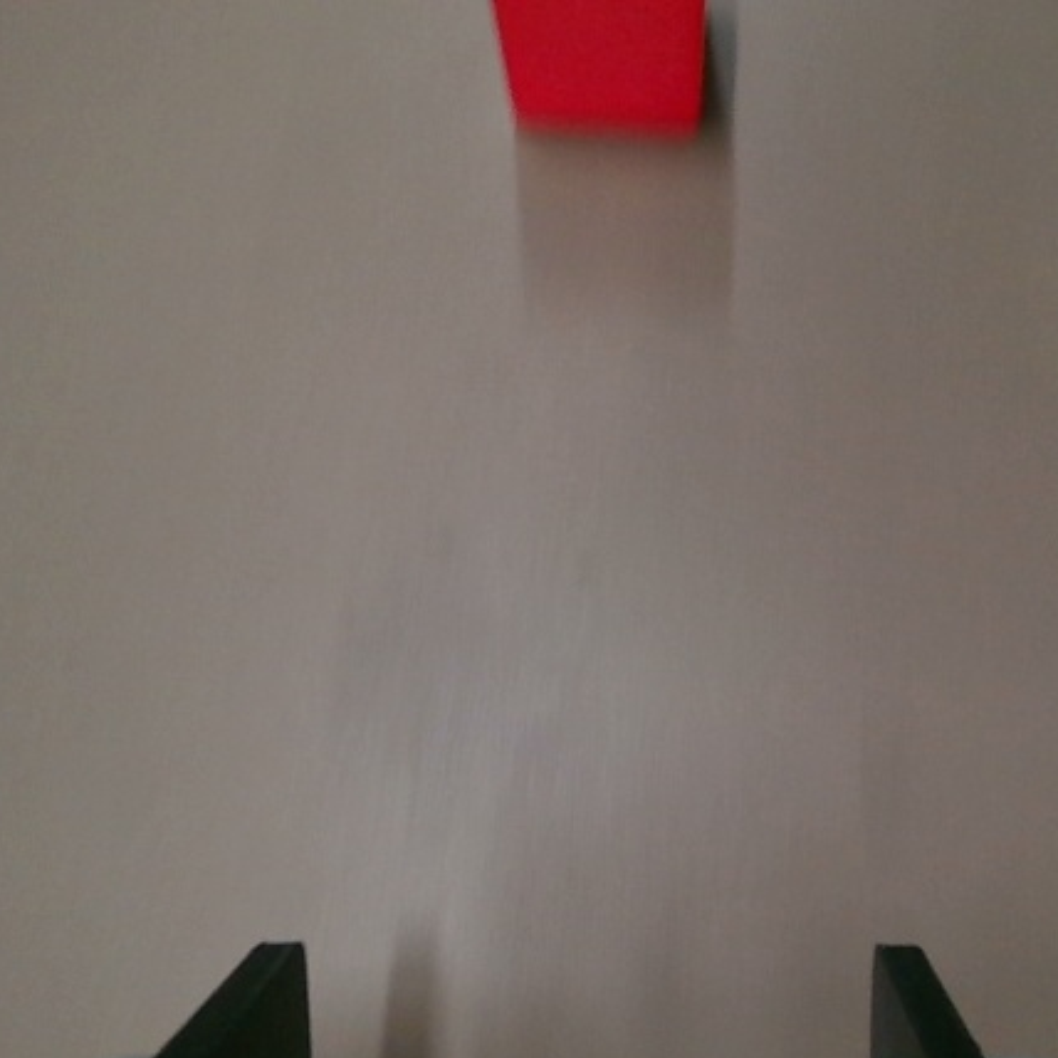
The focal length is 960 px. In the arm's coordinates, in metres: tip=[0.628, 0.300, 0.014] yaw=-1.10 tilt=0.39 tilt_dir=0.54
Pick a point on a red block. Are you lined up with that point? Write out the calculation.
Red block: at (592, 63)
Spot straight below the gripper: (602, 960)
Offset right in the image ≈ -0.002 m
Offset up in the image ≈ 0.206 m
Image right, in the arm's axes = (cos(yaw), sin(yaw)) = (cos(-1.10), sin(-1.10)) = (0.454, -0.891)
Image up, in the arm's axes = (-sin(yaw), cos(yaw)) = (0.891, 0.454)
Move = offset right × image right + offset up × image up = -0.002 × (0.454, -0.891) + 0.206 × (0.891, 0.454) = (0.183, 0.095) m
Target = tip + move = (0.628, 0.300) + (0.183, 0.095) = (0.811, 0.395) m
Distance to move = √(0.183² + 0.095²) = 0.206 m
Lined up (within 0.02 m)? 0.206 ≥ 0.02, so no
